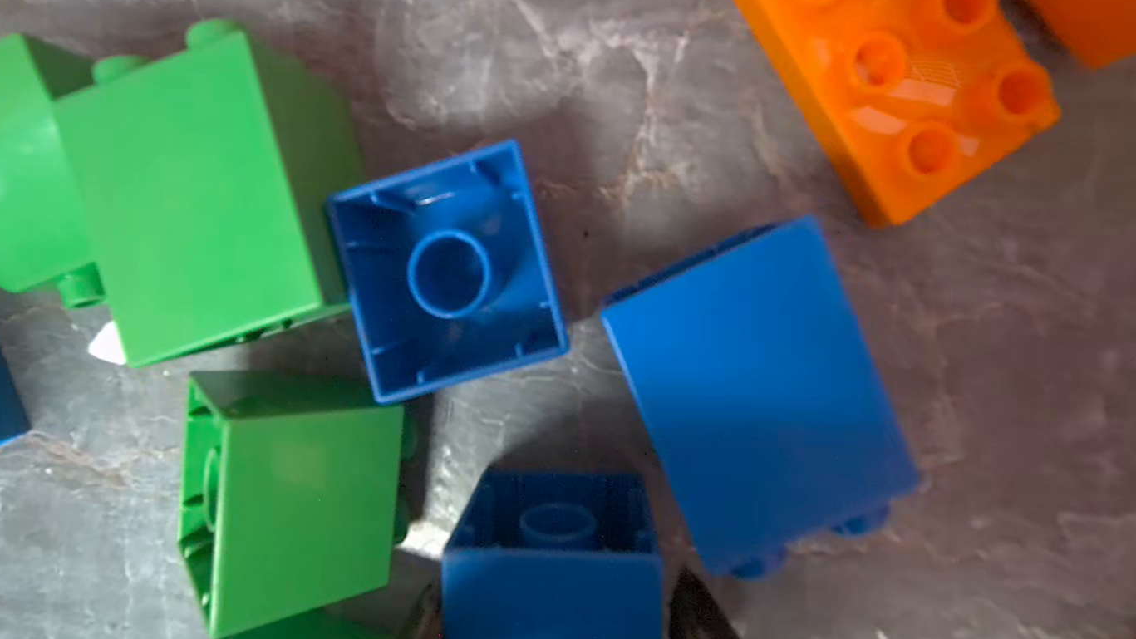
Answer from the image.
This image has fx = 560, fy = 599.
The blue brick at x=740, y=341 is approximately 1.2 inches in width.
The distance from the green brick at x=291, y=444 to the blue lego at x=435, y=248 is 1.4 inches.
